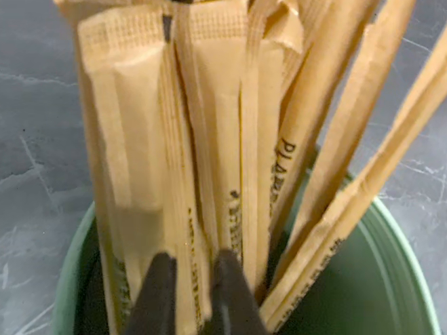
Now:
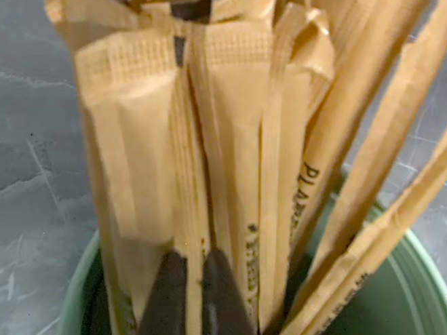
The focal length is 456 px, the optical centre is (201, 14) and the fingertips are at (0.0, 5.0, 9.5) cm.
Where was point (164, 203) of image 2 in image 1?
[155, 169]
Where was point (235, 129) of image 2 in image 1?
[216, 99]
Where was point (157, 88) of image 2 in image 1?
[148, 57]
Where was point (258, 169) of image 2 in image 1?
[238, 138]
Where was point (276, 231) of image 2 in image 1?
[257, 201]
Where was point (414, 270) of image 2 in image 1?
[386, 242]
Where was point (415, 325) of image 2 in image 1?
[386, 293]
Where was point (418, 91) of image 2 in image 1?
[380, 68]
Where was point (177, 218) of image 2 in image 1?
[166, 187]
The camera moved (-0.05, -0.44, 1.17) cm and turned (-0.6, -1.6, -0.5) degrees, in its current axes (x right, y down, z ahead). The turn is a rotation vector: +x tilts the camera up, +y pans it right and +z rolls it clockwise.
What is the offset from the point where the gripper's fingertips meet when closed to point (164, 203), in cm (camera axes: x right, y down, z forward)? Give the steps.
In image 1: (155, 169)
Lens distortion: small
Corrected for the turn = (155, 169) rotated by (0.6, 1.6, 0.5) degrees = (167, 163)
Disparity in y = 163 - 203 = -40 px
Pixels from centre = 163 - 14 = 149 px
Depth = (focal length * move down - pixels from centre * move ahead) / disparity = (456 * (-0.44) - 149 * 1.17) / (-40) = (-200.64 - 174.33) / (-40) = -374.97 / (-40) = 9.4 cm
Right of the camera: about -0.8 cm
Down from the camera: about 3.6 cm
Offset = (right, down, depth) - fingertips = (-0.8, 3.6, 9.4) - (0.0, 5.0, 9.5) = (-0.8, -1.4, -0.1) cm
If I closed now, would that point be between the fingertips? maybe
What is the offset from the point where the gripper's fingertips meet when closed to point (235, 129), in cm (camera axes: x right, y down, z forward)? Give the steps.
In image 1: (216, 99)
Lens distortion: small
Corrected for the turn = (216, 99) rotated by (0.6, 1.6, 0.5) degrees = (228, 94)
Disparity in y = 94 - 129 = -35 px
Pixels from centre = 94 - 14 = 80 px
Depth = (focal length * move down - pixels from centre * move ahead) / disparity = (456 * (-0.44) - 80 * 1.17) / (-35) = (-200.64 - 93.6) / (-35) = -294.24 / (-35) = 8.4 cm
Right of the camera = (x - centre x) * depth / focal length = (235 - 201) * 8.4 / 456 = 0.6 cm
Down from the camera = (y - centre y) * depth / focal length = (129 - 14) * 8.4 / 456 = 2.1 cm
Offset = (right, down, depth) - fingertips = (0.6, 2.1, 8.4) - (0.0, 5.0, 9.5) = (0.6, -2.9, -1.1) cm
If I closed now, would that point be between the fingertips? no
